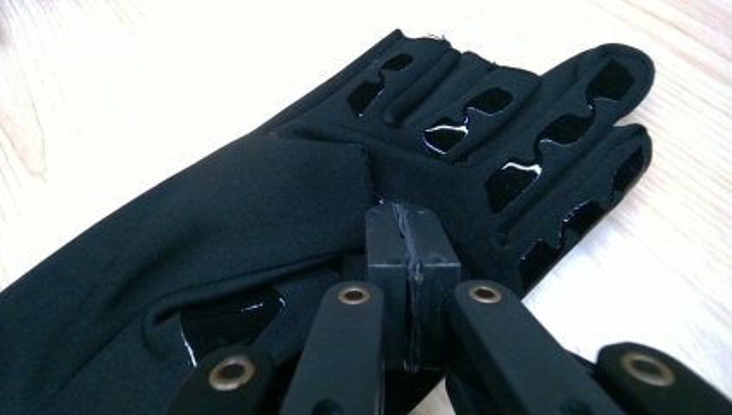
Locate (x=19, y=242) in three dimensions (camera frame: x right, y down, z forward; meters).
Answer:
(-0.115, 0.012, 0.124)

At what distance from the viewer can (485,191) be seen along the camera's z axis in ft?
0.322

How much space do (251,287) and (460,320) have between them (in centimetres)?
5.3

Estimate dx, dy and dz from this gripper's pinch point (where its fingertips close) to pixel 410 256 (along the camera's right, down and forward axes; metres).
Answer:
(0.000, 0.004, -0.035)

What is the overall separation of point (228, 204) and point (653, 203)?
0.424 feet

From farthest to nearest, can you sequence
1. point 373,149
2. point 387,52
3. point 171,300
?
point 387,52 > point 373,149 > point 171,300

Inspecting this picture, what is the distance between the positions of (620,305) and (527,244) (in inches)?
1.57

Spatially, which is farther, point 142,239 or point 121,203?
point 121,203

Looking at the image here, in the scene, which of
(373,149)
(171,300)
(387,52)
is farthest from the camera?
(387,52)

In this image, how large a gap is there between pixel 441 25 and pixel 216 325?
0.140 metres

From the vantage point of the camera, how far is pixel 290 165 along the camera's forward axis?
105mm

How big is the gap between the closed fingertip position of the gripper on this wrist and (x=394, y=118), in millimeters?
35

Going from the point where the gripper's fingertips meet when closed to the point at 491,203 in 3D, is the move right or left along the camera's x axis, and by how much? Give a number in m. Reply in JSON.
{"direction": "right", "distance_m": 0.024}

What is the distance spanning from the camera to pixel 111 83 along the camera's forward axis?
15.2 cm

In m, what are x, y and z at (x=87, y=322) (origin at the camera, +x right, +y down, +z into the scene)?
(-0.068, 0.028, 0.090)

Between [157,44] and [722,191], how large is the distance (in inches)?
8.54

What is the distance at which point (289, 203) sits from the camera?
10.0 cm

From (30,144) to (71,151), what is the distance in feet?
0.060

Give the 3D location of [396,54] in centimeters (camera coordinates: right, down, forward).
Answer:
(1.2, -5.9, 14.4)

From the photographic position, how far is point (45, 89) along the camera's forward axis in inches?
6.02

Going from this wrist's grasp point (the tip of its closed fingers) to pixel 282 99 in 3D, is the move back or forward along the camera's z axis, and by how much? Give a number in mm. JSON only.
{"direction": "forward", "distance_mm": 30}

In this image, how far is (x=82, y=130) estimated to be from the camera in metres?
0.142

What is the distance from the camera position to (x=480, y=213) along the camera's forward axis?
3.79 inches

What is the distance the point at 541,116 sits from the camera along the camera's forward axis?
12.4cm

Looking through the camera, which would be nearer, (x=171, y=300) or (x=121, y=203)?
(x=171, y=300)

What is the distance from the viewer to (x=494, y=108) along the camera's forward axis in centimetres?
12.0
